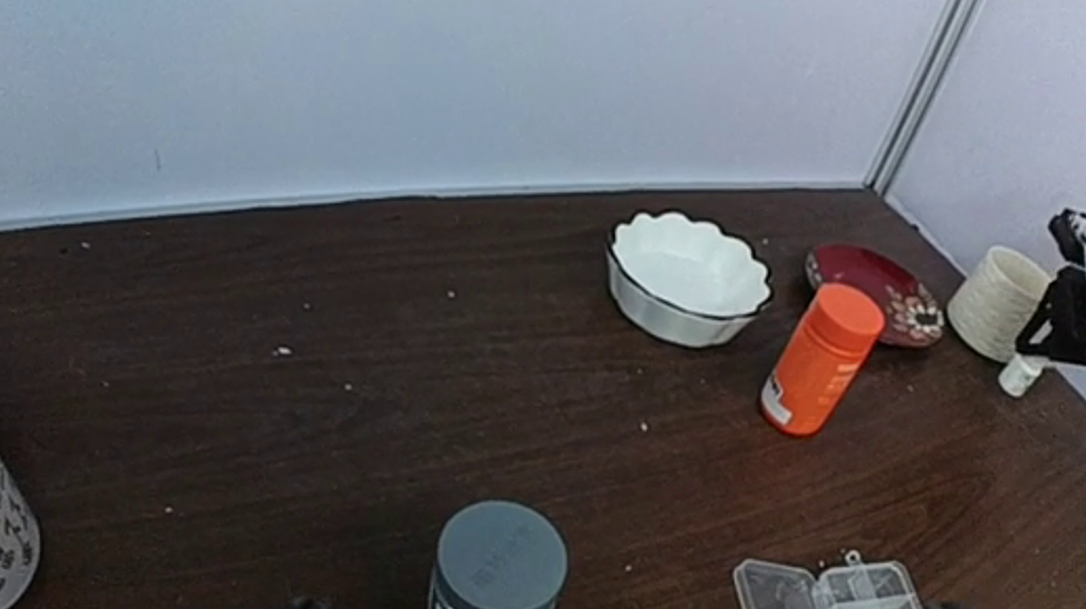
Tell me the width of the labelled bottle seen at (840, 327) in the real world.
[a] 19 cm [b] 3 cm [c] 10 cm [d] 5 cm
Answer:
[d]
Tell which is farther away: the lid seen at (501, 570) or the labelled bottle seen at (840, 327).
[a] the labelled bottle [b] the lid
Answer:
[a]
